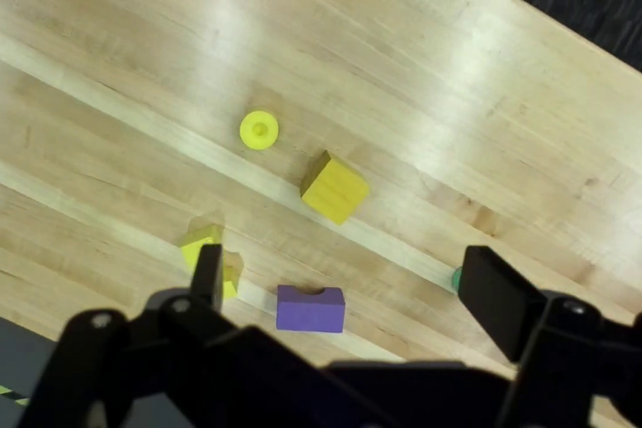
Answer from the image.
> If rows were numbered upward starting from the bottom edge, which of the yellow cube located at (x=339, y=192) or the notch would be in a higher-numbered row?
the yellow cube
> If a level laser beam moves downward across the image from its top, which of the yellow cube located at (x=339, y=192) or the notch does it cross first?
the yellow cube
